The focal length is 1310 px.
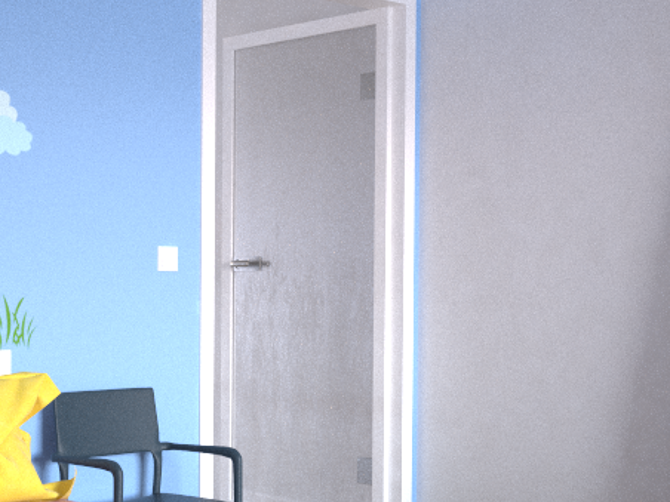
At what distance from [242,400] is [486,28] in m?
1.87

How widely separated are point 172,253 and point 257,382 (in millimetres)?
1394

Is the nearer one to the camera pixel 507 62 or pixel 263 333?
pixel 507 62

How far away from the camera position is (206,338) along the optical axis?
4371mm

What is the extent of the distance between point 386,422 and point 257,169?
1.25 meters

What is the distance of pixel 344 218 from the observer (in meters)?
5.24

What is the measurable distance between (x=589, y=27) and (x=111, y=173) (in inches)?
67.2

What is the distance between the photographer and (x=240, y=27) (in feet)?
19.4

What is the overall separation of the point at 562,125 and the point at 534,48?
0.31 meters

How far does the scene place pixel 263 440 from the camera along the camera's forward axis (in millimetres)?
5516

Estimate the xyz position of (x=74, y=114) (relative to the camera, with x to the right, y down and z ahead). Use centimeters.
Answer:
(-81, -42, 404)

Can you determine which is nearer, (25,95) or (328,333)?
(25,95)

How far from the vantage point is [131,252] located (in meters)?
4.18

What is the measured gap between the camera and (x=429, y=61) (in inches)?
201

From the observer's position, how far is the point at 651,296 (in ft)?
14.3

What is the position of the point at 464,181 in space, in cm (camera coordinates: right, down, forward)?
(48, -26, 495)

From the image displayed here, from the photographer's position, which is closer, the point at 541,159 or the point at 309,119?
the point at 541,159

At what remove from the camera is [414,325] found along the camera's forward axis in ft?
16.7

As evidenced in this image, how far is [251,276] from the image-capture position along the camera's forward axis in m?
5.59

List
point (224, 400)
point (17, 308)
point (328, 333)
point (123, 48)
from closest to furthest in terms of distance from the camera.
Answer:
point (17, 308) → point (123, 48) → point (328, 333) → point (224, 400)

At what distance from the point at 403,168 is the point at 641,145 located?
3.21 ft

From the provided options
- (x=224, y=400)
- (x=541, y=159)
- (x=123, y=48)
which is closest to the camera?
(x=123, y=48)

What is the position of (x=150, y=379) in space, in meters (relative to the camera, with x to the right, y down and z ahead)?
(-0.60, 0.42, 4.22)
